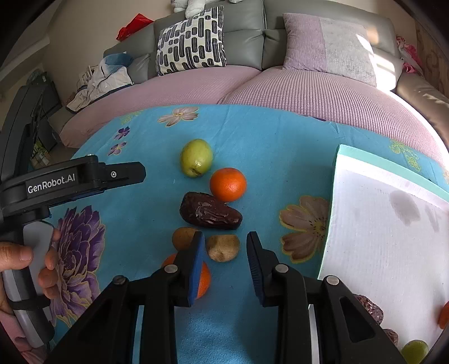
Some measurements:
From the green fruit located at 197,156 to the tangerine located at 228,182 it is 5 centimetres.
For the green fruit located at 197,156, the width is 4 centimetres.
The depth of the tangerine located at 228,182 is 16 centimetres.
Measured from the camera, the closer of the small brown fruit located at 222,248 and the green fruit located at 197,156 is the small brown fruit.
